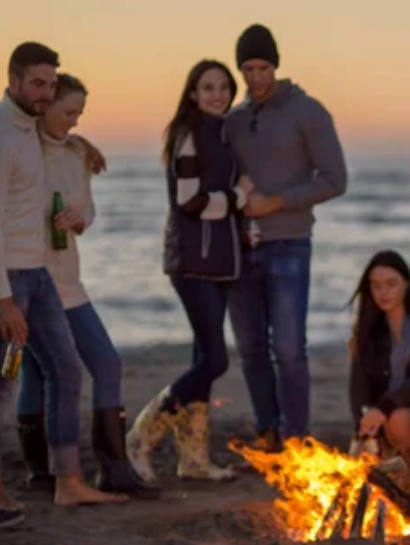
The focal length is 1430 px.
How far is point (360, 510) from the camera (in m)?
6.414
